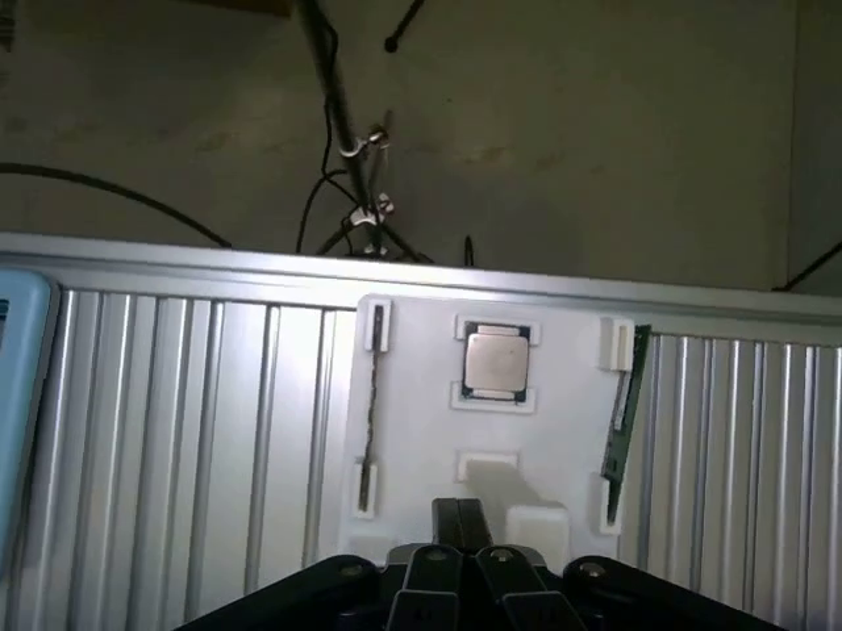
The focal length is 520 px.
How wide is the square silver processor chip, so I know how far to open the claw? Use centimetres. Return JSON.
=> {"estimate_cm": 4.3}
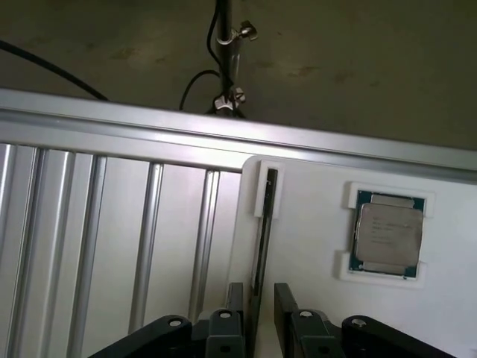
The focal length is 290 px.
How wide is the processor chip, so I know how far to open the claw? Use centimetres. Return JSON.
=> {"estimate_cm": 4.3}
